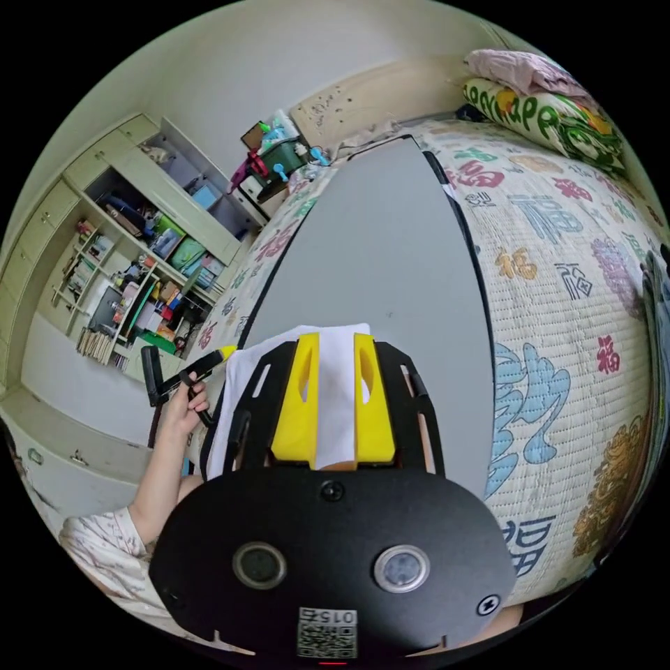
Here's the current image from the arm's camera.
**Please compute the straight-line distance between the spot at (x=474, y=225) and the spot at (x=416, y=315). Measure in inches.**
My estimate is 11.4 inches.

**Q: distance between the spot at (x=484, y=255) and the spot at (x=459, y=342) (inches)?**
About 8.3 inches apart.

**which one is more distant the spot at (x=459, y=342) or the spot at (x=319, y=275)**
Probably the spot at (x=319, y=275).

